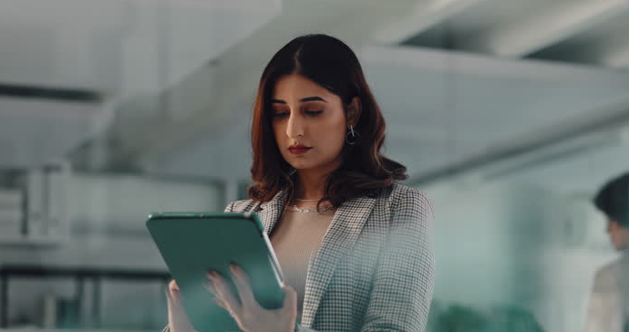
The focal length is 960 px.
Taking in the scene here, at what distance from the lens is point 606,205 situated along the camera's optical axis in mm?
3927

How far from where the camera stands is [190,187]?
10.9 feet

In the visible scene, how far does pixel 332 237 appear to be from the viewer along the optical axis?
4.74 feet

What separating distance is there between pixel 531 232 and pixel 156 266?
1.47m

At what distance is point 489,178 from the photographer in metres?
3.71

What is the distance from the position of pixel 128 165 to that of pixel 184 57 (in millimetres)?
441

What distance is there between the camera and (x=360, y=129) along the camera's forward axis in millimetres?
1550

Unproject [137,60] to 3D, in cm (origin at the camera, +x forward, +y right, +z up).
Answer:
(338, -62, 37)

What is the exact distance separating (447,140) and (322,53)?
225 cm

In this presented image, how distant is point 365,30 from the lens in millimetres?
3638

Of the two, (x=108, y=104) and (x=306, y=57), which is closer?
(x=306, y=57)

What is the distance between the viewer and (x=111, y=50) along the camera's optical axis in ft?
11.0

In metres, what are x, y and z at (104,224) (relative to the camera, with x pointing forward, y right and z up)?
(3.26, -0.71, -0.20)

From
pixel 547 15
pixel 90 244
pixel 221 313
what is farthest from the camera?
pixel 547 15

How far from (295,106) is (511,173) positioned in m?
2.37

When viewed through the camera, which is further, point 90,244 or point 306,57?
point 90,244

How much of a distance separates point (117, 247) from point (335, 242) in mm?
1970

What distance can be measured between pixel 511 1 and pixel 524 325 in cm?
128

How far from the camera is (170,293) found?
1.35 metres

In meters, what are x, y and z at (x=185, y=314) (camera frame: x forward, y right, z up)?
(1.38, -0.19, -0.21)

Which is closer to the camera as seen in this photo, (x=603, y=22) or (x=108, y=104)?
(x=108, y=104)

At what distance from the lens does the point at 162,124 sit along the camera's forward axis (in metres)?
3.32

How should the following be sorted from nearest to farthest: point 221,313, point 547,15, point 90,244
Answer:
point 221,313
point 90,244
point 547,15
